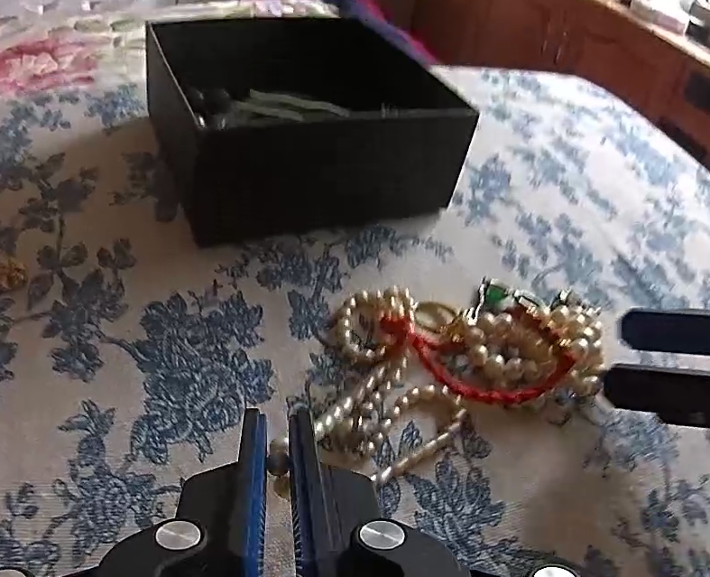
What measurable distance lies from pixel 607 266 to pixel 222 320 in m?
0.200

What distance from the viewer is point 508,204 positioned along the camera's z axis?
0.969 ft

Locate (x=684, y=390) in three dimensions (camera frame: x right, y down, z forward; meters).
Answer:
(0.114, 0.034, 0.164)

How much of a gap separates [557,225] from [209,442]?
0.218m

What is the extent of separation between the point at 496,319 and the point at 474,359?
1.8 cm

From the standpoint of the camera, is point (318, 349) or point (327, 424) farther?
point (318, 349)

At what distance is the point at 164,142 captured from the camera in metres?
0.252

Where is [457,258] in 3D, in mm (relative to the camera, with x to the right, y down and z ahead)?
(47, -14, 252)

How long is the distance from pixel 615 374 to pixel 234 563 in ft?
0.511

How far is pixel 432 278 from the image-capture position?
0.239 m

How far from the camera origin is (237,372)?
0.185m

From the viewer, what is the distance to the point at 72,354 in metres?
0.174

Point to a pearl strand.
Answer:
(280, 462)

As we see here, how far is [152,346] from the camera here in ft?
0.605

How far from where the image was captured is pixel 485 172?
315 millimetres

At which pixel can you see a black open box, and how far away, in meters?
(316,126), 0.204 meters

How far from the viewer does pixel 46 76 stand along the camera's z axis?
909mm

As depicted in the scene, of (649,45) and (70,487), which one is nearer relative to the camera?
(70,487)

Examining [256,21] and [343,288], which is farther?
[256,21]
